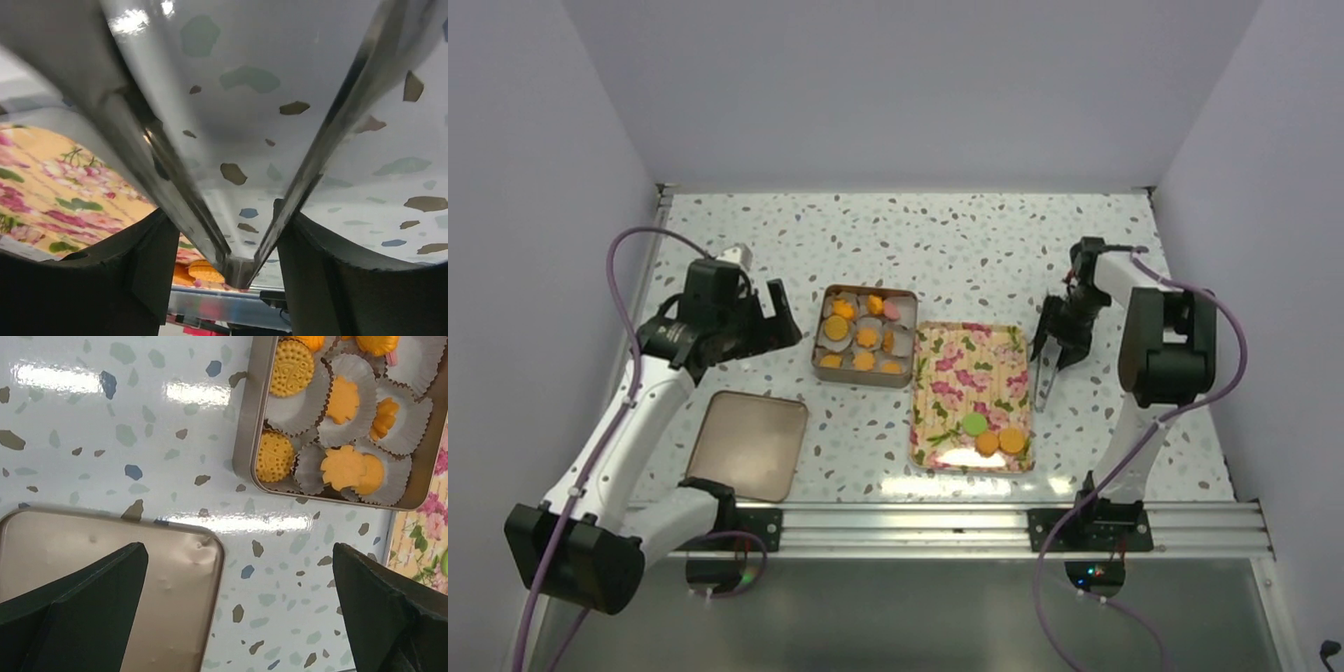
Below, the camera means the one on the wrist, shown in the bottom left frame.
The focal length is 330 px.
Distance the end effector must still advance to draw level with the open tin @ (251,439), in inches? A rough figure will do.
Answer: roughly 5 in
